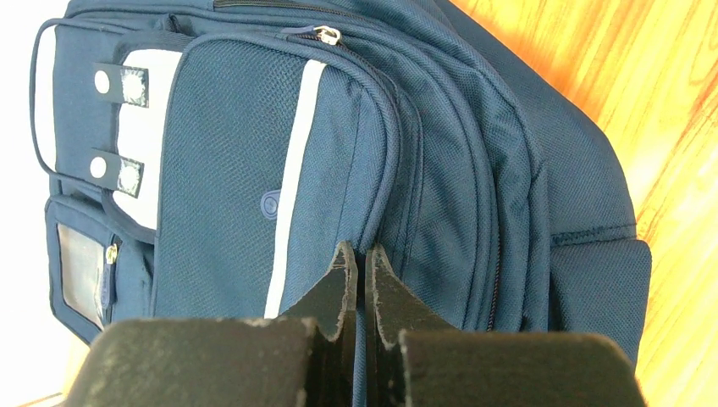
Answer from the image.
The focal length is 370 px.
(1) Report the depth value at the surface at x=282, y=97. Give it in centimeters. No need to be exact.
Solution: approx. 16 centimeters
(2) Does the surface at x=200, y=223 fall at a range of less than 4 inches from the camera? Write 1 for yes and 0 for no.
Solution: 0
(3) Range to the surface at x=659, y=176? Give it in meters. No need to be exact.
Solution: approx. 0.16 meters
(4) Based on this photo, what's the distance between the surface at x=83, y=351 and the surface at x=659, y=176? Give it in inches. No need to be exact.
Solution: approx. 33 inches
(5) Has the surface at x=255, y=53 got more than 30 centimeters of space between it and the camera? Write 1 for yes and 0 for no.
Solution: 0
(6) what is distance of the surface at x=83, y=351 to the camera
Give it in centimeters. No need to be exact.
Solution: approx. 64 centimeters
